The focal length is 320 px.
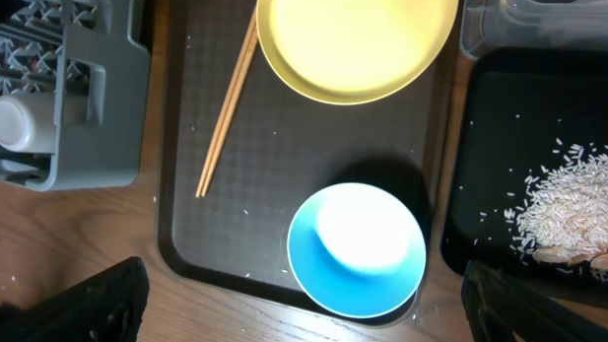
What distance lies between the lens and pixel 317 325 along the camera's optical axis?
344 mm

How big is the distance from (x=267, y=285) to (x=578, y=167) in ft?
1.027

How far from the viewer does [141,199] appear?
398 mm

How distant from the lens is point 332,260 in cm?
32.4

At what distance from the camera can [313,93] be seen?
1.054 feet

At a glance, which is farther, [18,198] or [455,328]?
[18,198]

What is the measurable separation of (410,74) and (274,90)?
137 millimetres

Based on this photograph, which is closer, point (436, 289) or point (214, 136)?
point (436, 289)

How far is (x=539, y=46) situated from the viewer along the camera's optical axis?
263 millimetres

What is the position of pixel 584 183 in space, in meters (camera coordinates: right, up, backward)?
(0.234, -0.011, -0.266)

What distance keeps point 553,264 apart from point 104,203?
0.499 meters

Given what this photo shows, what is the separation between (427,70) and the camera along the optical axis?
0.296 m

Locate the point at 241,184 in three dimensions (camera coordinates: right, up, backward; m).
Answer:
(-0.069, -0.015, -0.357)

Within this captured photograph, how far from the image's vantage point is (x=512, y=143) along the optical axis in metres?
0.281

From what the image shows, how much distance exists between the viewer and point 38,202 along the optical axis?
1.472 feet

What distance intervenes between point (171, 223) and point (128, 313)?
12.73 inches

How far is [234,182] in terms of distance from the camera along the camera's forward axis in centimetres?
36.0

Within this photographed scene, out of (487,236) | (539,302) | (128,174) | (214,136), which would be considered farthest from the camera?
(128,174)

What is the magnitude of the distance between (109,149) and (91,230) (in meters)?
0.144

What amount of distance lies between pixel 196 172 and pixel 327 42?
0.205 metres

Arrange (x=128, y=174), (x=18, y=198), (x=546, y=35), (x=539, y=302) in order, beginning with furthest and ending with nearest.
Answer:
(x=18, y=198) → (x=128, y=174) → (x=546, y=35) → (x=539, y=302)

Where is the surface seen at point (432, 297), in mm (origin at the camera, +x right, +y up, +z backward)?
(124, -122, -310)

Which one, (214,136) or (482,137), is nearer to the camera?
(482,137)
